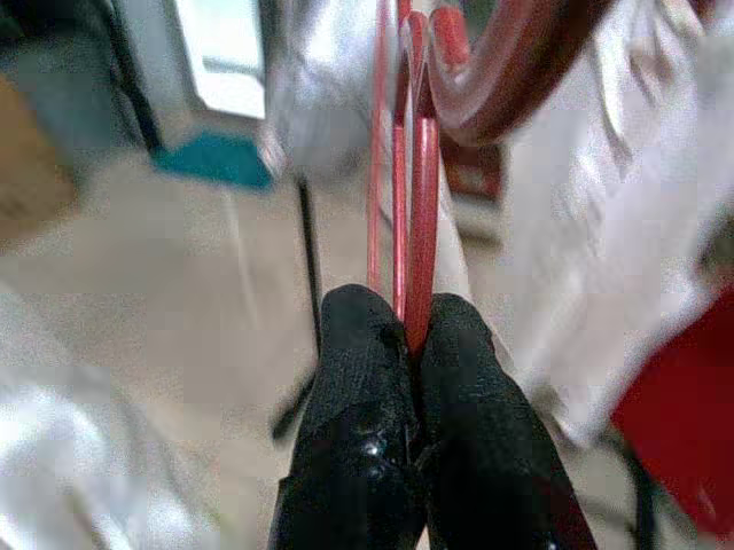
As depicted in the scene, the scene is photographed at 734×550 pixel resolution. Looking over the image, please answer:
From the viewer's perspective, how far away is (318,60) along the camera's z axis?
426mm

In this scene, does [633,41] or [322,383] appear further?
[633,41]

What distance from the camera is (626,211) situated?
470 mm

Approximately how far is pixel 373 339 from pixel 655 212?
0.47m

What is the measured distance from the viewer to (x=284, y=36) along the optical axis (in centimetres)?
43.9

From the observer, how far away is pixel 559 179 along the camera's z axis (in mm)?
516

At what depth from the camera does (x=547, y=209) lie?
541mm

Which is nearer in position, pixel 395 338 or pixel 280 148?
pixel 395 338

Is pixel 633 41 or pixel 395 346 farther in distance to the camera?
pixel 633 41

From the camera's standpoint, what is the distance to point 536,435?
6.0 centimetres

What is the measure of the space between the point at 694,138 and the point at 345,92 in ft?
1.03

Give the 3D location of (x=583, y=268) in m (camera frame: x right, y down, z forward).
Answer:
(0.246, -0.002, 0.528)

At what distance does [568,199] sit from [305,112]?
0.994ft

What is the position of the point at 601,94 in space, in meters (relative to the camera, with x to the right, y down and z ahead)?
(0.229, -0.172, 0.452)

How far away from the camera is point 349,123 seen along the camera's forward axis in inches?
19.78

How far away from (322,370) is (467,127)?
1.58 inches

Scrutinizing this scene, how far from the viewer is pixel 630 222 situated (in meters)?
0.47
